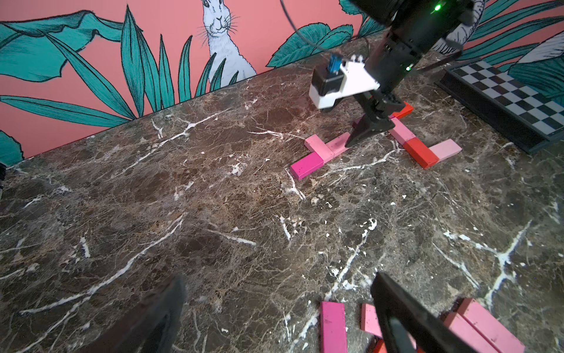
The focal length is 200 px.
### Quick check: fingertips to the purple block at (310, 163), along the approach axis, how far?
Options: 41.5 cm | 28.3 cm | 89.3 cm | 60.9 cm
28.3 cm

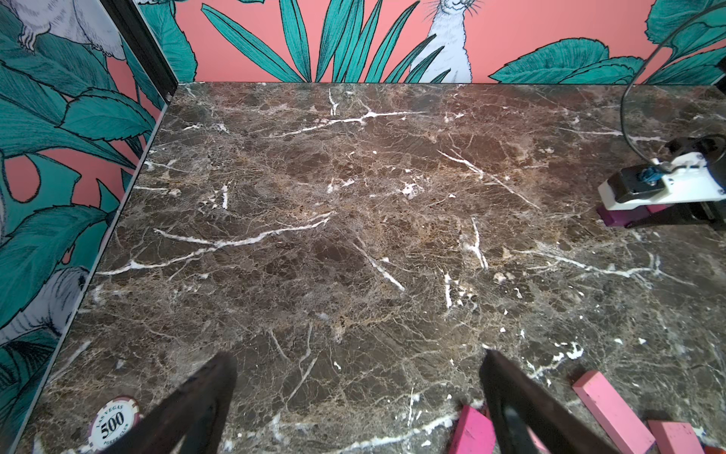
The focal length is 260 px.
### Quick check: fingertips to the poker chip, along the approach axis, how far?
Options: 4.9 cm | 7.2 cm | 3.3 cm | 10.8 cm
7.2 cm

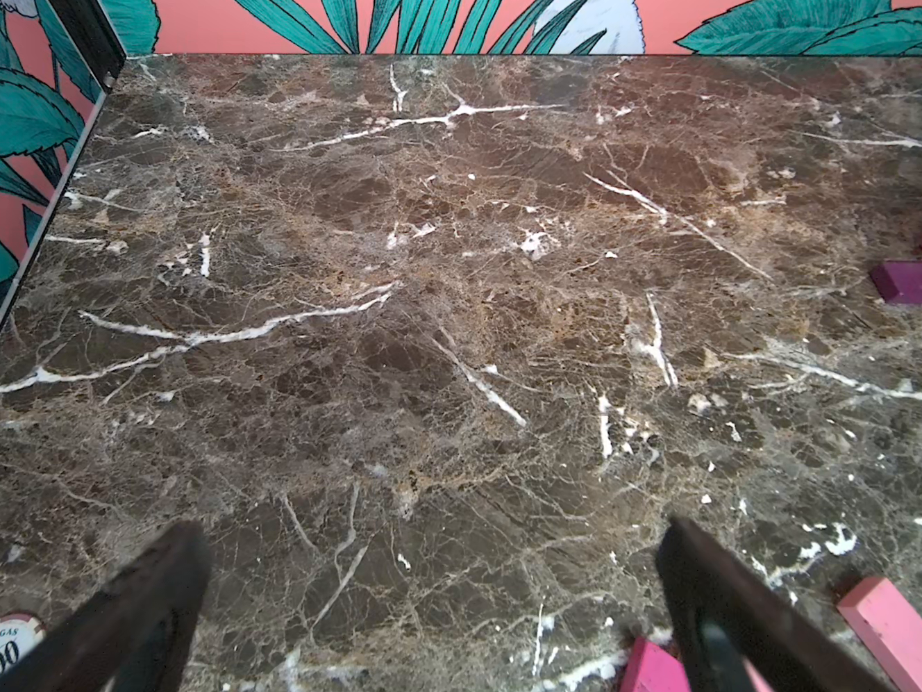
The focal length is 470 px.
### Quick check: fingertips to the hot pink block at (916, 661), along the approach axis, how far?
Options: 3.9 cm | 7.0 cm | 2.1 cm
7.0 cm

